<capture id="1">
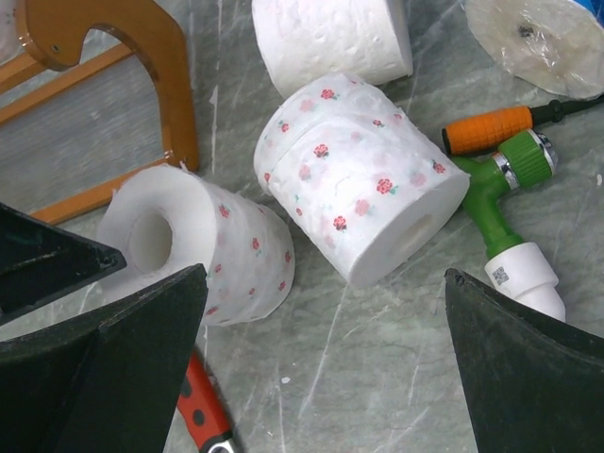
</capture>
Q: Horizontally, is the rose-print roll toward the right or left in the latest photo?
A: left
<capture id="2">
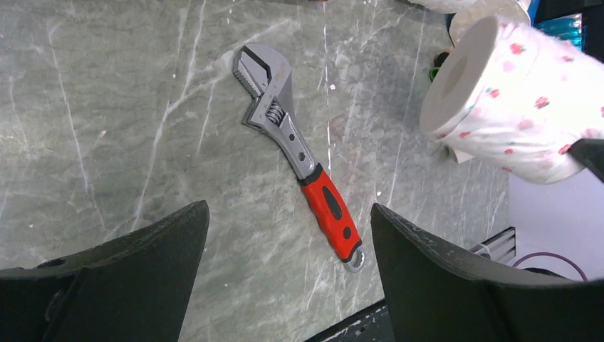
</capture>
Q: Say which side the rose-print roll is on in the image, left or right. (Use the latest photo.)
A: right
